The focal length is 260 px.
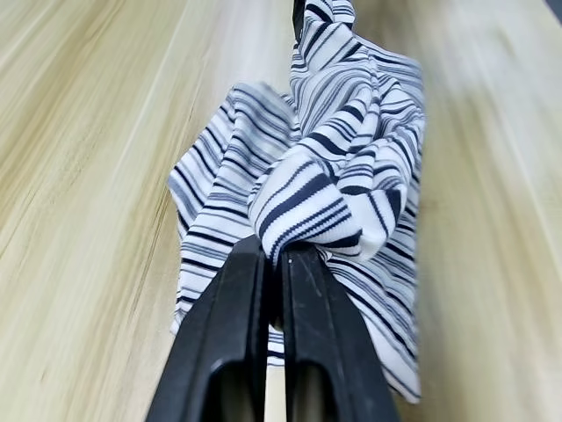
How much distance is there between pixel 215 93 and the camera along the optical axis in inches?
9.59

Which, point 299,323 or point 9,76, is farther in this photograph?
point 9,76

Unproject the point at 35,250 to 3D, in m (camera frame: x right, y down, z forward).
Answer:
(-0.172, 0.017, 0.184)

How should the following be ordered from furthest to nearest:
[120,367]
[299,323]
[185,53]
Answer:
[185,53]
[120,367]
[299,323]

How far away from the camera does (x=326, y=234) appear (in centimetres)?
7.9

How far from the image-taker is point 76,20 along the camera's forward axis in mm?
315

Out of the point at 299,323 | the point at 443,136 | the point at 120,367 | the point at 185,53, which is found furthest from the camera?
the point at 185,53

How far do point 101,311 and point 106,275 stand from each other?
0.02 meters

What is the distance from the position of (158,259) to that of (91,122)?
0.512ft

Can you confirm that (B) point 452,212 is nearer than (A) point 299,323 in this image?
No

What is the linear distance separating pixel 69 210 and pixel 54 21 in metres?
0.30

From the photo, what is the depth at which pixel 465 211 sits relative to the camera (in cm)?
17.8

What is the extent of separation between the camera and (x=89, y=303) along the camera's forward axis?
16.6 cm

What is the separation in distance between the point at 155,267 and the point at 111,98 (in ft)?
0.59

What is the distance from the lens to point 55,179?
0.21 m

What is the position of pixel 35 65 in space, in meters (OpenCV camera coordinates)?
(-0.266, -0.173, 0.280)

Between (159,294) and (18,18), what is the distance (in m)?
0.45

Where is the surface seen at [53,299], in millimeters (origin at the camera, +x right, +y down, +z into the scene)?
(-146, 47, 168)

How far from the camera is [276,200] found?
8.3 centimetres

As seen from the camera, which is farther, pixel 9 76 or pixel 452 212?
pixel 9 76

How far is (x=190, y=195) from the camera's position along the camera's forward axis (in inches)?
7.09

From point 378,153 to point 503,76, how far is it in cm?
20.3

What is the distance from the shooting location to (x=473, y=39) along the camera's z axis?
0.26 meters
